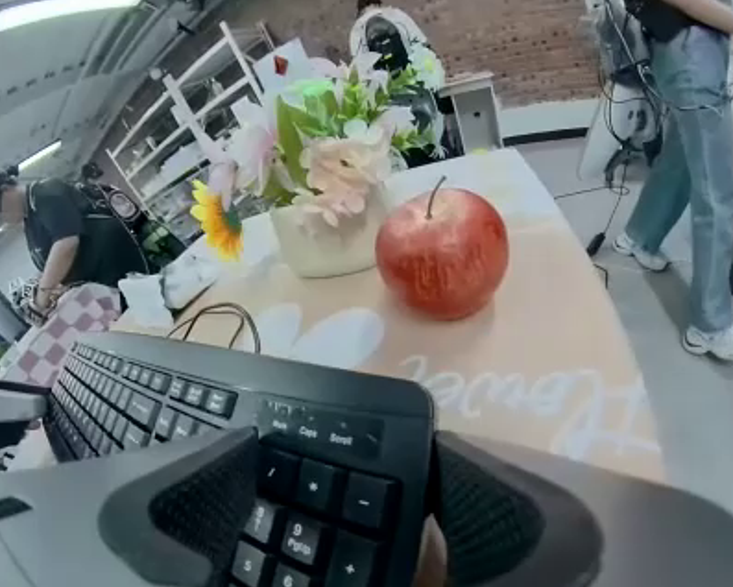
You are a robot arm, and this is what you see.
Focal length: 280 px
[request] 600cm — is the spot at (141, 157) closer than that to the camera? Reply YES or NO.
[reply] YES
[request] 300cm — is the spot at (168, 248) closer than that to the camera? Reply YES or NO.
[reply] YES
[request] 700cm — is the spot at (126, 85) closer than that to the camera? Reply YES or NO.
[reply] YES
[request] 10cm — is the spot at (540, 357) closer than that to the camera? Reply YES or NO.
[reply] NO
